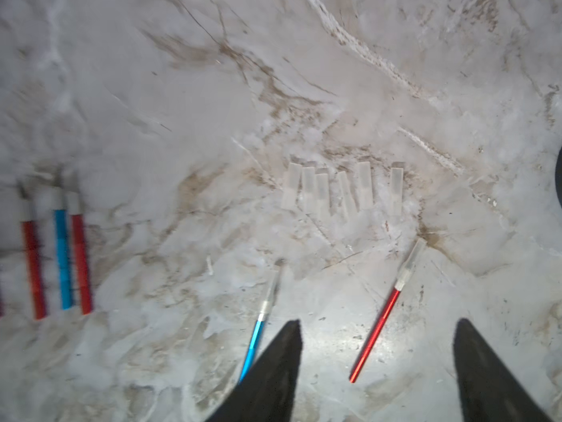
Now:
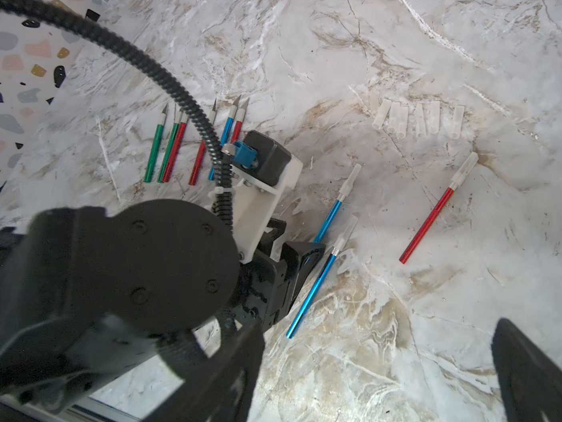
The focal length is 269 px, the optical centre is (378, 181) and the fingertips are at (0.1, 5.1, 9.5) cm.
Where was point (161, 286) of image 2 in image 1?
out of view
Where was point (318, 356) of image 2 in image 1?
out of view
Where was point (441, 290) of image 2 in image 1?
[400, 399]
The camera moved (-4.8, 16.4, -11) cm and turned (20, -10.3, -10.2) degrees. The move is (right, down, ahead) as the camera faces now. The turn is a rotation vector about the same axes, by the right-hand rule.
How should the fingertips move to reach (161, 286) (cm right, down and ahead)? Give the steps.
In image 1: out of view, so can't triangulate
Depth ≈ 11.0 cm
Right of the camera ≈ -8.9 cm
Down from the camera ≈ 4.0 cm
Offset = (right, down, depth) - fingertips = (-8.9, 4.0, 11.0) - (0.1, 5.1, 9.5) = (-9.0, -1.1, 1.5) cm
Would the fingertips close on that exact spot? no
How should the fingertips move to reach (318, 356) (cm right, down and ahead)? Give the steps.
In image 1: out of view, so can't triangulate
Depth ≈ 28.6 cm
Right of the camera ≈ -6.4 cm
Down from the camera ≈ 17.3 cm
Offset = (right, down, depth) - fingertips = (-6.4, 17.3, 28.6) - (0.1, 5.1, 9.5) = (-6.5, 12.2, 19.1) cm
Would the fingertips close on that exact spot? no
